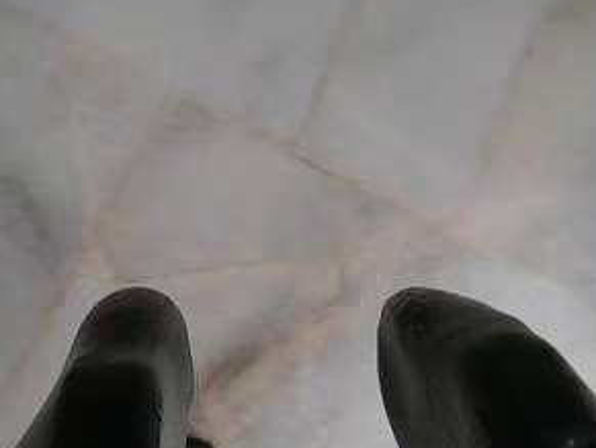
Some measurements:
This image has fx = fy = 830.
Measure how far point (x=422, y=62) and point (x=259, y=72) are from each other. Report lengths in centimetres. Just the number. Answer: 13.8
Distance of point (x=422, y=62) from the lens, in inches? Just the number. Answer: 28.4
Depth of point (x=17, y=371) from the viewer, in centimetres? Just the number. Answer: 64.9
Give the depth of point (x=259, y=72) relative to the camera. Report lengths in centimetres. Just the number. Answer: 70.6
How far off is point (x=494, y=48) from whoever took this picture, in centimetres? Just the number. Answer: 73.1
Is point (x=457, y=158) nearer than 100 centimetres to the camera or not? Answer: Yes
